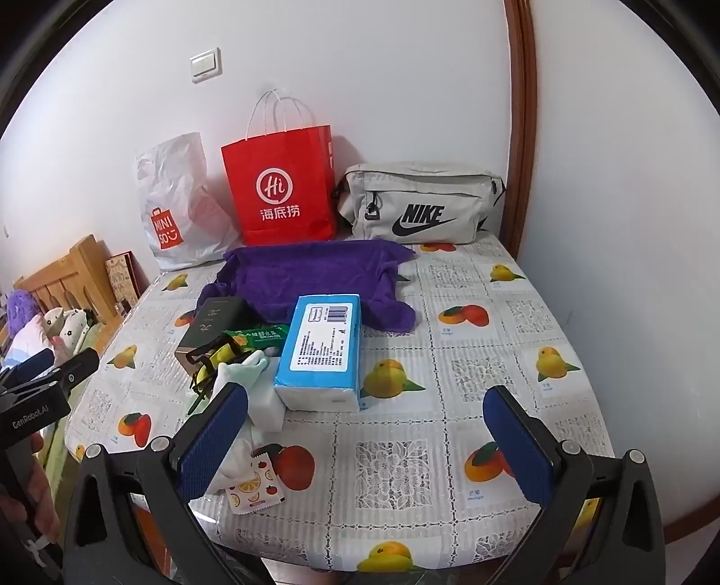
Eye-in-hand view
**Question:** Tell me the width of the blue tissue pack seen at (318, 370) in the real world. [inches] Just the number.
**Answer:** 3.6

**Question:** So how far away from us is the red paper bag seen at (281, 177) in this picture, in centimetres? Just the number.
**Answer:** 53.5

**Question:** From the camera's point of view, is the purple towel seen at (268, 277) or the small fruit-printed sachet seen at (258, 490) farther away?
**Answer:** purple towel

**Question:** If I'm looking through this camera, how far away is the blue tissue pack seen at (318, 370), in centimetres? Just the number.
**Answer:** 29.2

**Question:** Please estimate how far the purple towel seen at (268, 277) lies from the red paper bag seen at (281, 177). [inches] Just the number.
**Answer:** 8.7

